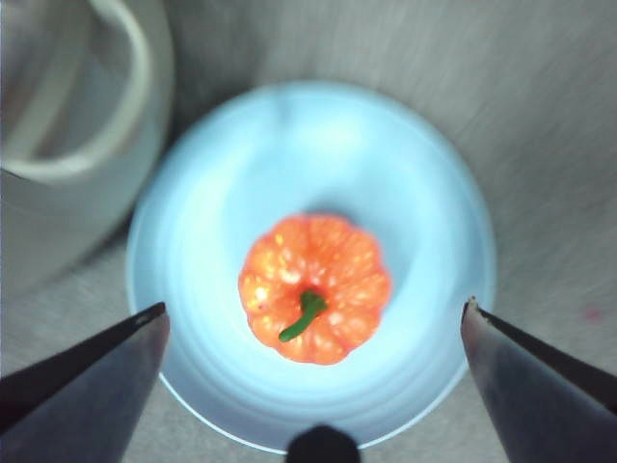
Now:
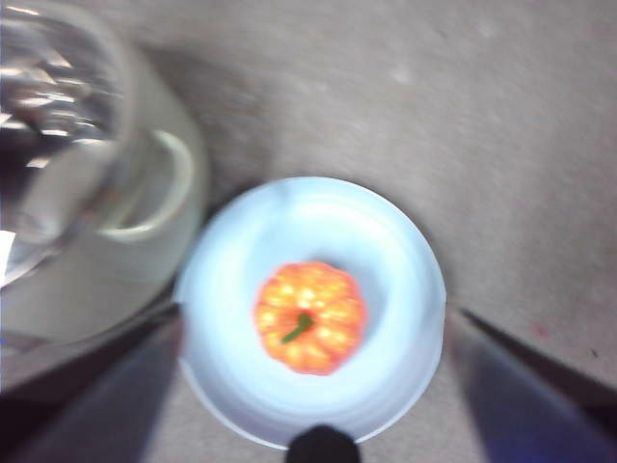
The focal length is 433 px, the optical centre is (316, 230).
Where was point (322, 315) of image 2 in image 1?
[336, 296]
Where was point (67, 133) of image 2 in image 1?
out of view
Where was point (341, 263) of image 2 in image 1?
[356, 214]
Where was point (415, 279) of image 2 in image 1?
[450, 241]
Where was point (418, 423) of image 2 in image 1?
[435, 416]
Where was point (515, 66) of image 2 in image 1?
out of view
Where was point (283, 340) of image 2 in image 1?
[284, 332]
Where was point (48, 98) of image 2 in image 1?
out of view
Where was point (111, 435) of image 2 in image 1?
on the gripper
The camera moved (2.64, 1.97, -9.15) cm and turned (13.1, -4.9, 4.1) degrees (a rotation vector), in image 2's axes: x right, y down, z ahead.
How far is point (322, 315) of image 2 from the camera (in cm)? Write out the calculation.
Match in image 1: (336, 296)
Lens distortion: small
With the camera's turn undone = (336, 296) rotated by (-13.1, 4.9, -4.1) degrees = (385, 401)
Parallax in y = 401 − 315 = 86 px
Pixels from centre = 401 − 230 = 171 px
Depth = (focal length × move down − pixels from centre × move ahead) / parallax = (433 × 1.97 − 171 × (-9.15)) / 86 = (853.01 − (-1564.65)) / 86 = 2417.66 / 86 = 28.1 cm
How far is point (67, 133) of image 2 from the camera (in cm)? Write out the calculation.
Match in image 1: out of view, so can't triangulate
Depth ≈ 37.8 cm
